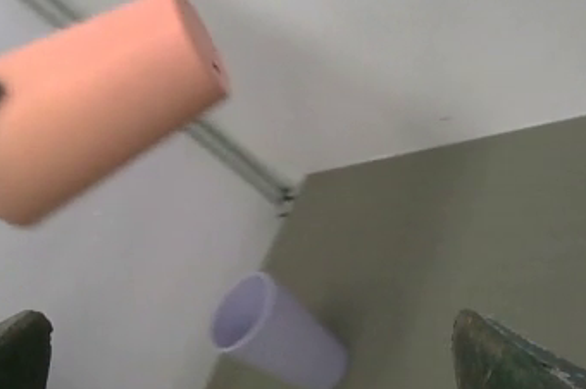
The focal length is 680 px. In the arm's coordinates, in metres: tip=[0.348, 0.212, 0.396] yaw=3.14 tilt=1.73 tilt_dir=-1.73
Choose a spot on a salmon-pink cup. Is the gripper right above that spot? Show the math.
Salmon-pink cup: at (87, 102)
Going straight down, the gripper lands: below the image
Gap right in the image ≈ -0.081 m
Gap up in the image ≈ 0.184 m
Image right, in the arm's axes = (cos(yaw), sin(yaw)) = (cos(3.14), sin(3.14)) = (-1.000, 0.002)
Image up, in the arm's axes = (-sin(yaw), cos(yaw)) = (-0.002, -1.000)
Move = gap right * image right + gap up * image up = -0.081 * (-1.000, 0.002) + 0.184 * (-0.002, -1.000) = (0.081, -0.184) m
New position = tip + move = (0.348, 0.212) + (0.081, -0.184) = (0.429, 0.028) m
Length of the move = sqrt(0.081^2 + (-0.184)^2) = 0.201 m
Lined up (within 0.02 m)? 0.201 >= 0.02, so no
